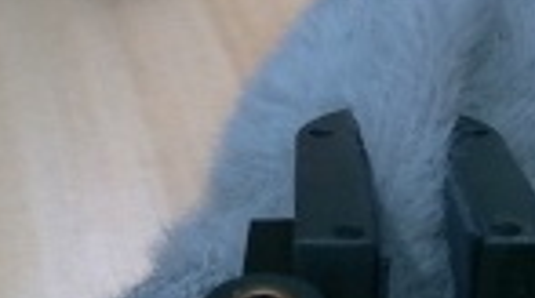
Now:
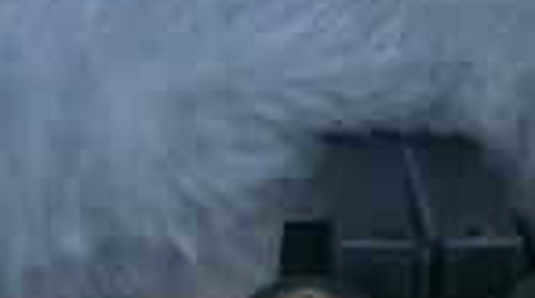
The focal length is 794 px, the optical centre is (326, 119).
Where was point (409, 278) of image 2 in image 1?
on the gripper
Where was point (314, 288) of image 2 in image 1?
on the gripper
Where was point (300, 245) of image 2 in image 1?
on the gripper
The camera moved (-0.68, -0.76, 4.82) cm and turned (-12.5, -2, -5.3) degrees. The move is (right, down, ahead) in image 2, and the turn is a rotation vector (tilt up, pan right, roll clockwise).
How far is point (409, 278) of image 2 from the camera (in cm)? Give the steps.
In image 1: it moves with the camera, so can't triangulate
Depth ≈ 7.3 cm
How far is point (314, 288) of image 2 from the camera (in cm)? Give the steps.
In image 1: it moves with the camera, so can't triangulate
Depth ≈ 6.9 cm
